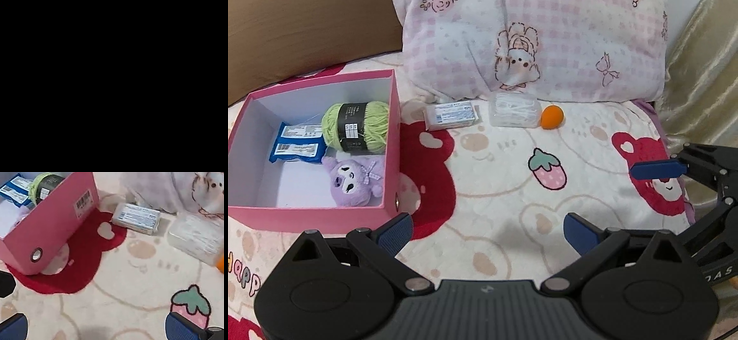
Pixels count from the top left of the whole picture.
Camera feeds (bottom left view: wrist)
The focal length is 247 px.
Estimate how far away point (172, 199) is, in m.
0.400
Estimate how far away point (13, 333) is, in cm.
11.1
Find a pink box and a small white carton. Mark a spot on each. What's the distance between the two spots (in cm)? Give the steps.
Pink box: pixel (64, 233), depth ≈ 42.4 cm
Small white carton: pixel (136, 217), depth ≈ 41.8 cm
Gap across the image ≈ 12.8 cm
Depth gap = 42.4 - 41.8 = 0.6 cm
Total distance = sqrt(gap across the image^2 + depth gap^2) = sqrt(12.8^2 + 0.6^2) = 12.8 cm
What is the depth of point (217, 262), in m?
0.350
